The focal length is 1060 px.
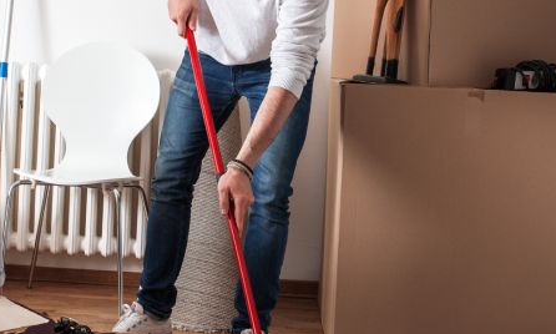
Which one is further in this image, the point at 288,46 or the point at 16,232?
the point at 16,232

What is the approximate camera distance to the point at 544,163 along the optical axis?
8.98 ft

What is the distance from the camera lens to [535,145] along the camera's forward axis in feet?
8.97

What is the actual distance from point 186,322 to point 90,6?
1.12 m

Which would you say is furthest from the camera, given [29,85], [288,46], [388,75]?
[29,85]

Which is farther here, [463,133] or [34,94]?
[34,94]

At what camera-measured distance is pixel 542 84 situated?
8.94ft

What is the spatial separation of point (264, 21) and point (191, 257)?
2.74ft

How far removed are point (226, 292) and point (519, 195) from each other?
85 centimetres

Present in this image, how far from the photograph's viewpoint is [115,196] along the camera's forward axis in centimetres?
337

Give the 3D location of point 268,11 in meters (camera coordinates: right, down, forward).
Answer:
(-0.02, -0.37, 2.49)

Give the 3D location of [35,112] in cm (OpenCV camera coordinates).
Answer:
(-78, -17, 336)

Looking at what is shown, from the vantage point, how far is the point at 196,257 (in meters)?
3.03

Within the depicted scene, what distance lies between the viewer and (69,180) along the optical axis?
295 cm

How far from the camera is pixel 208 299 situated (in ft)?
9.75

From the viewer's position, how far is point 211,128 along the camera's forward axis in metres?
2.44

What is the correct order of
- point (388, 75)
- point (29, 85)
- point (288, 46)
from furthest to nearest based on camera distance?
point (29, 85), point (388, 75), point (288, 46)

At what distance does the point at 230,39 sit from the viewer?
2542 mm

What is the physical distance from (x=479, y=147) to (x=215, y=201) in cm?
80

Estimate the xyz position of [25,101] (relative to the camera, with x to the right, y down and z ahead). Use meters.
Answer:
(-0.80, -0.21, 3.31)

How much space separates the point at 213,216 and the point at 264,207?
487 millimetres

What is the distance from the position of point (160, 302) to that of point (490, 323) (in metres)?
0.85

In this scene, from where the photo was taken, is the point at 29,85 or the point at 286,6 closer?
the point at 286,6
